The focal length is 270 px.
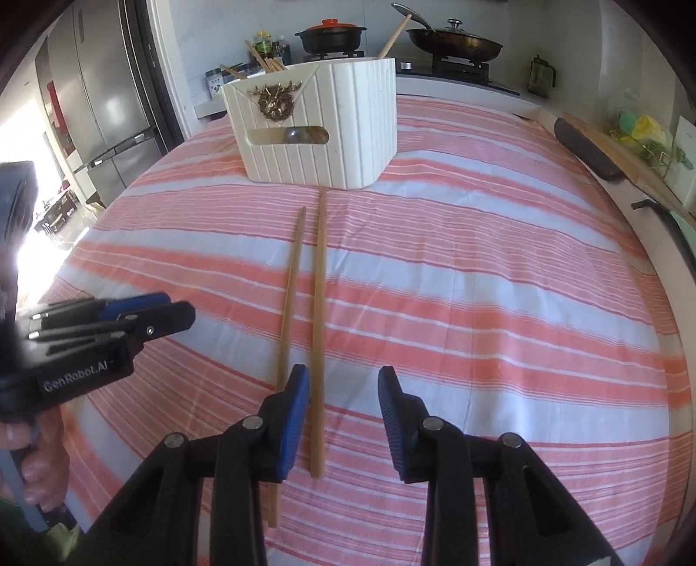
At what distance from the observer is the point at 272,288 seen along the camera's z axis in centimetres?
17.9

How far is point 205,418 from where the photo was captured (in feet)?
0.418

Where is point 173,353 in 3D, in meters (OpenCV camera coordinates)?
(-0.116, 0.036, 0.154)

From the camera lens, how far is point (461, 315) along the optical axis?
0.153 m

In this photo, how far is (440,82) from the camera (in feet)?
1.497

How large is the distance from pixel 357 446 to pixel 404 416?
0.053m

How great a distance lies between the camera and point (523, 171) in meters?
0.254

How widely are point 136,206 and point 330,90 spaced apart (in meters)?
0.346

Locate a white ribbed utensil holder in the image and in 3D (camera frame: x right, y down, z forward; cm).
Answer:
(322, 126), at (-1.8, -15.0, 19.6)

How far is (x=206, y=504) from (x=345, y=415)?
9.2 cm

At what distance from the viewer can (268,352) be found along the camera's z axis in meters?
0.150

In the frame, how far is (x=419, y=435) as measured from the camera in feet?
0.225

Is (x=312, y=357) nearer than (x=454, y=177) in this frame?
Yes

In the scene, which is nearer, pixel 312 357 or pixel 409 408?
pixel 409 408

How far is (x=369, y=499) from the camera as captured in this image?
9.9 cm

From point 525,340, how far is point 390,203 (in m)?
0.156

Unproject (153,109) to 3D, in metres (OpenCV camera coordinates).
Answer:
(-0.640, -0.647, 0.549)

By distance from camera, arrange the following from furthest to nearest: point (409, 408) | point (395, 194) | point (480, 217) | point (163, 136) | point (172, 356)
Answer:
point (163, 136), point (395, 194), point (480, 217), point (172, 356), point (409, 408)

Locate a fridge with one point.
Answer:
[100,100]
